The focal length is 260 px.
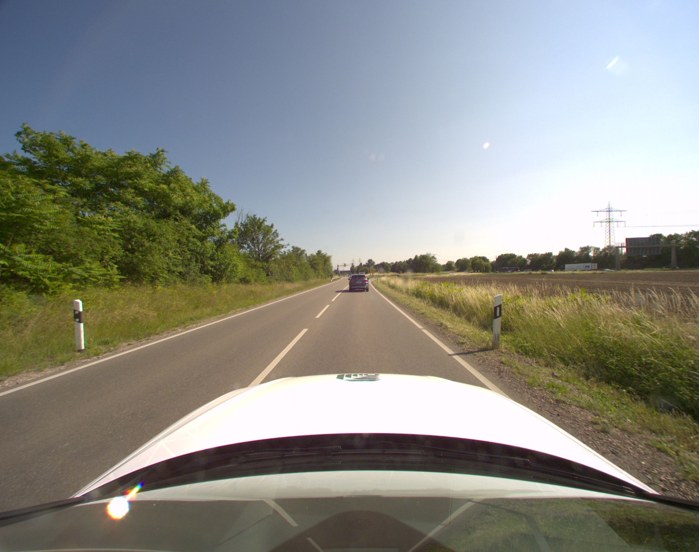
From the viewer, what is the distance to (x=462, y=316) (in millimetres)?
9482

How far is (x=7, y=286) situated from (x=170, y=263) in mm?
5282

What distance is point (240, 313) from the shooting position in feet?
35.4

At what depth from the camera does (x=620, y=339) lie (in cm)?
445

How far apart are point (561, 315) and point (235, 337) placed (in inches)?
296

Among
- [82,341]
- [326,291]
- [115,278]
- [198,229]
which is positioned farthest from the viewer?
[326,291]

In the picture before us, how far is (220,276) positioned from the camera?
709 inches

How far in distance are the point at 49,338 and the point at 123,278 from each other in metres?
6.34

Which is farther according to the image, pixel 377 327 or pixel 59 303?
pixel 59 303

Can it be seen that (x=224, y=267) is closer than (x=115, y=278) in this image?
No

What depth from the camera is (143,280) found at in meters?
12.2

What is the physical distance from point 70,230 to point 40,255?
1368 mm

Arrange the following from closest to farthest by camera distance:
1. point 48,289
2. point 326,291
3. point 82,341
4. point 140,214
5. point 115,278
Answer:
point 82,341 < point 48,289 < point 115,278 < point 140,214 < point 326,291

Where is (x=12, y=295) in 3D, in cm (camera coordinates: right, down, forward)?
(-909, 54, 695)

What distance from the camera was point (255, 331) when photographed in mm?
7264

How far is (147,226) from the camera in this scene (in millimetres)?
12710

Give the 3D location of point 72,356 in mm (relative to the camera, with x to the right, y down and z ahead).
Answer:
(-5486, 1578, 5084)

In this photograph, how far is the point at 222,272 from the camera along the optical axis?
17.8 m

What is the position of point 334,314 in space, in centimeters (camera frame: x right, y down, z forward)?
(-75, 152, 1003)

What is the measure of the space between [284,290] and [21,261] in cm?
1700

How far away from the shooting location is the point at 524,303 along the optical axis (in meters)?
6.79

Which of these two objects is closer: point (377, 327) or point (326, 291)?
point (377, 327)

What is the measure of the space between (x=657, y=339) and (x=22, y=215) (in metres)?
16.7
